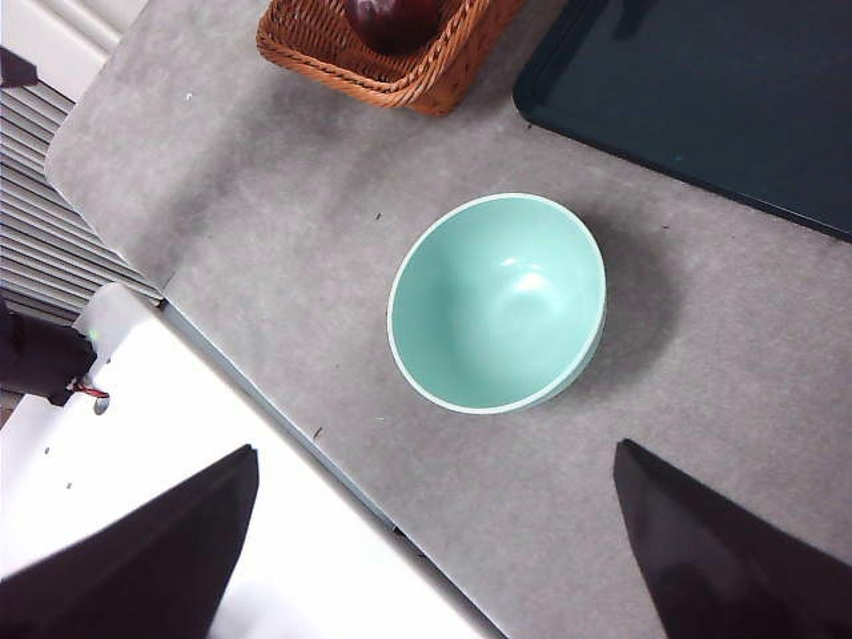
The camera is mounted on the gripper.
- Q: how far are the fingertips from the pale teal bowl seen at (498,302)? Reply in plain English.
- Around 24.6 centimetres to the pale teal bowl.
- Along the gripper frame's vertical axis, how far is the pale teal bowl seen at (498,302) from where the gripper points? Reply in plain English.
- Move 5.1 centimetres down.
